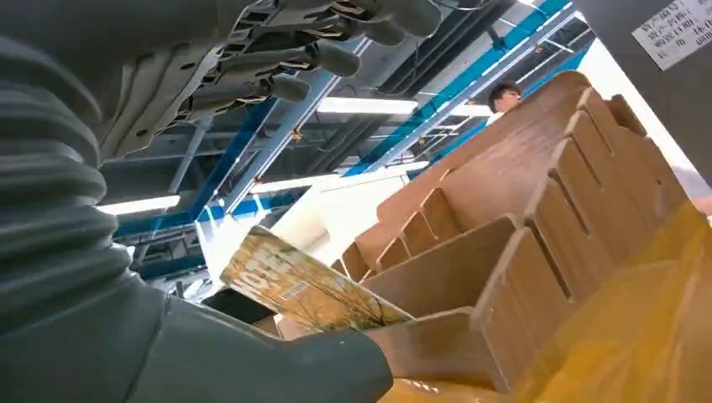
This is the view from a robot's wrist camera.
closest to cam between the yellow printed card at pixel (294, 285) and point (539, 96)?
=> The yellow printed card at pixel (294, 285), by the look of it.
